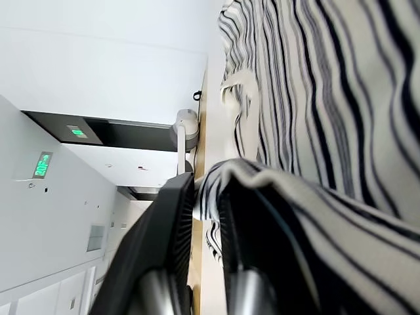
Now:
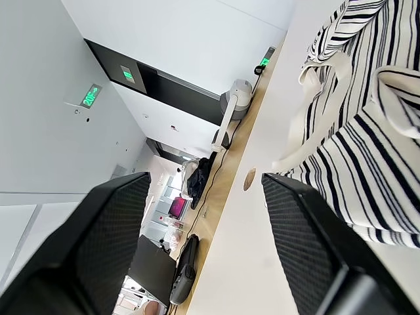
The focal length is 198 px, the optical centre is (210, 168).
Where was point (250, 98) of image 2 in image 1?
[197, 124]
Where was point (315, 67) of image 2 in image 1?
[230, 88]
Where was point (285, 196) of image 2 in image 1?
on the gripper
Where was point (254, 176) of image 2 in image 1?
hidden
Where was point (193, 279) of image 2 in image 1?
out of view
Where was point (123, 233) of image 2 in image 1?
on the gripper
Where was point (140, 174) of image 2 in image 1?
on the gripper
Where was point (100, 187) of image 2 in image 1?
on the gripper
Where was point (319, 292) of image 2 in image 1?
on the gripper
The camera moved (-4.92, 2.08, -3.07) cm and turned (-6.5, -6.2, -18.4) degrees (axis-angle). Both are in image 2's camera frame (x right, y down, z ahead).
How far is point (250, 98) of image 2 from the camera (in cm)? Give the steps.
Match in image 1: (197, 124)
Lens distortion: small
Without the rotation = (197, 124) rotated by (6.5, 6.2, 18.4) degrees = (237, 101)
Disparity in x = 237 - 250 = -13 px
Pixels from centre = 237 - 210 = 27 px
Depth = (focal length × move right - pixels from centre × move ahead) / disparity = (198 × (-4.92) - 27 × (-3.07)) / (-13) = (-974.16 - (-82.89)) / (-13) = -891.27 / (-13) = 68.6 cm
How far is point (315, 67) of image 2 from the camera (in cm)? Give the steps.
Match in image 1: (230, 88)
Lens distortion: small
Without the rotation = (230, 88) rotated by (6.5, 6.2, 18.4) degrees = (283, 74)
Disparity in x = 283 - 315 = -32 px
Pixels from centre = 283 - 210 = 73 px
Depth = (focal length × move right - pixels from centre × move ahead) / disparity = (198 × (-4.92) - 73 × (-3.07)) / (-32) = (-974.16 - (-224.11)) / (-32) = -750.05 / (-32) = 23.4 cm
